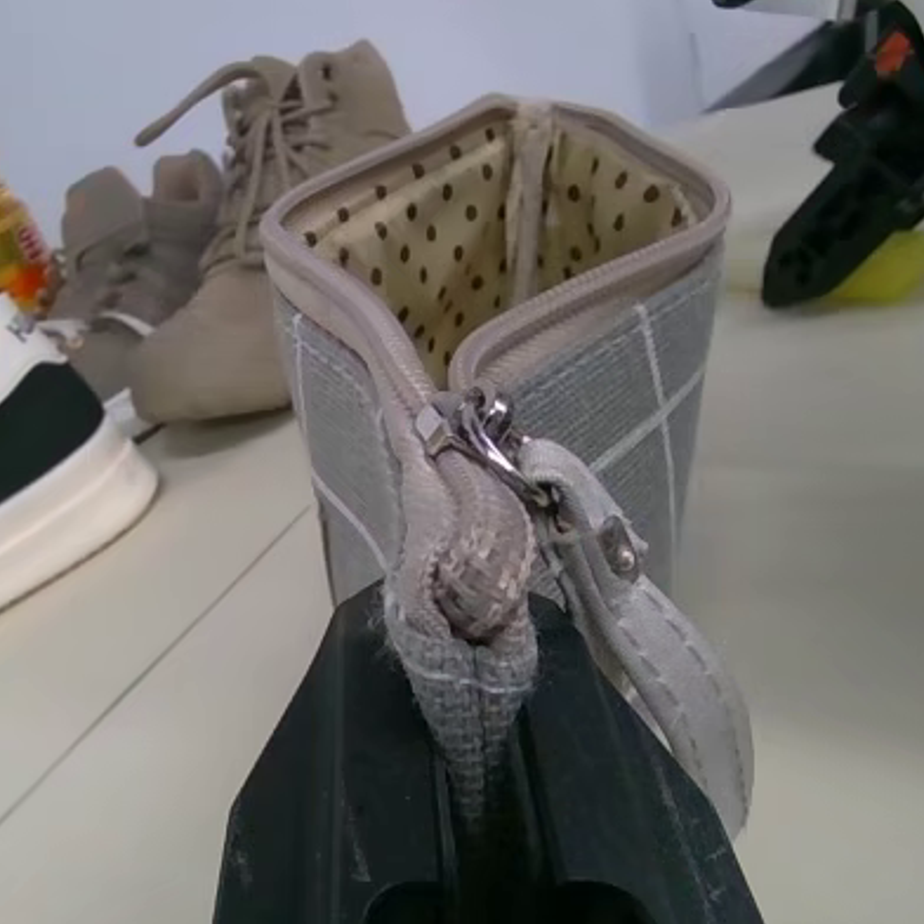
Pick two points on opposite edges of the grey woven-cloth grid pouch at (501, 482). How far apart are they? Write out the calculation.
Real size ≈ 6.9 cm
Edge pixels: (322, 511), (692, 452)
Size in pixels = √((692 − 322)² + (511 − 452)²) = 375 px
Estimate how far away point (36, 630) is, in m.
0.36
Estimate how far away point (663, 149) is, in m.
0.18
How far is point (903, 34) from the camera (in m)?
0.26
